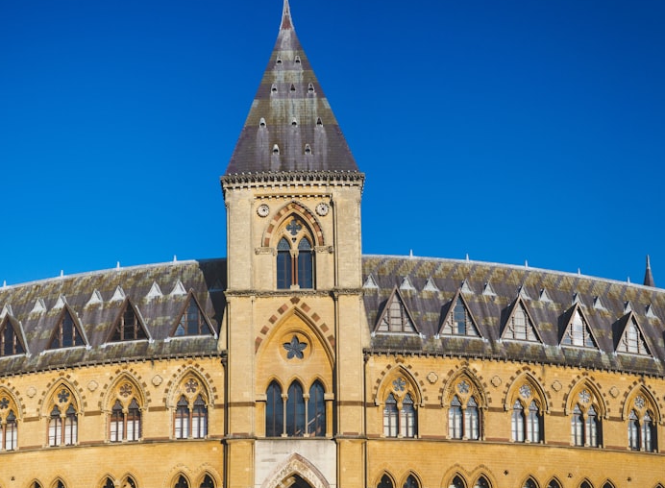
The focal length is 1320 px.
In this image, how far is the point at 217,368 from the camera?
65835mm

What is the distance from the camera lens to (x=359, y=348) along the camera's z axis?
6369 centimetres

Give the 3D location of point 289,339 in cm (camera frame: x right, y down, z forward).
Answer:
(-209, 467, 6449)

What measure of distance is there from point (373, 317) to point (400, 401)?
453 cm

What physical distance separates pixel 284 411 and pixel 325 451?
280 centimetres

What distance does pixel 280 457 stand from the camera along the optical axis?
62685 mm

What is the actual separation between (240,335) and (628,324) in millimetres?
22449

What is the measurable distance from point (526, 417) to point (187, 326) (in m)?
18.1

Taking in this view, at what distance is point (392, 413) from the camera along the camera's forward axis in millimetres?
65821

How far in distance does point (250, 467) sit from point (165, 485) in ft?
18.1

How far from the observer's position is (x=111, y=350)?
6910cm

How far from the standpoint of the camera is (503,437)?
67.4 meters

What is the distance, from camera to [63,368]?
69.6m

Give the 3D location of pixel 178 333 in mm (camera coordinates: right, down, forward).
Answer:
(-7941, 4626, 67803)

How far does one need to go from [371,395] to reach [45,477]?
59.5 feet

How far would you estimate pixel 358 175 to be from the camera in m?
65.4

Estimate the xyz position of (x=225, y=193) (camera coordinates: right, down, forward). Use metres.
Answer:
(-5.34, -2.52, 65.88)

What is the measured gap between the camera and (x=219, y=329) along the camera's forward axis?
219ft
